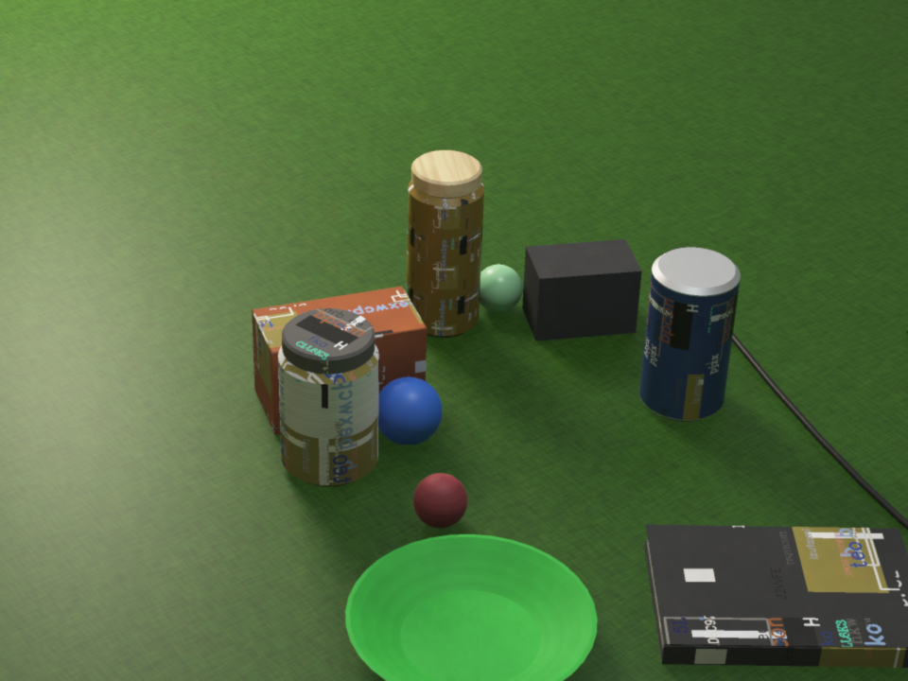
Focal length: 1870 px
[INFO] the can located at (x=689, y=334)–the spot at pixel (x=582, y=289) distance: 0.14 metres.
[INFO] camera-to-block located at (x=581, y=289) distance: 1.51 metres.
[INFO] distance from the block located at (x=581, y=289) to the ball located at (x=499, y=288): 0.07 metres.
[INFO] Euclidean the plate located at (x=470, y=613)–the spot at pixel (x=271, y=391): 0.25 metres.
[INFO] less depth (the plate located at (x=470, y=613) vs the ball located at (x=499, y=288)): The plate.
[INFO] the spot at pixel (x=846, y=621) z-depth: 1.24 metres.
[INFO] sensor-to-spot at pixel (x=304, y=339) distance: 1.32 metres.
